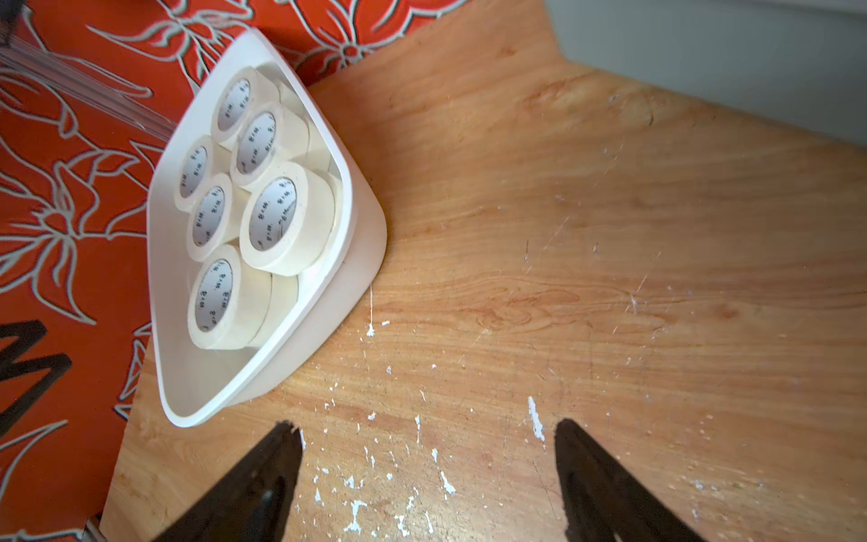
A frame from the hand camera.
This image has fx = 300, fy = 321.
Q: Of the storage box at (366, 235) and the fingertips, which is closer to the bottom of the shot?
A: the fingertips
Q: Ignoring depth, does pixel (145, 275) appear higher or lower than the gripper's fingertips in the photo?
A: higher
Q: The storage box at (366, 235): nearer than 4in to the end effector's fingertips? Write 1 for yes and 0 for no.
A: 0
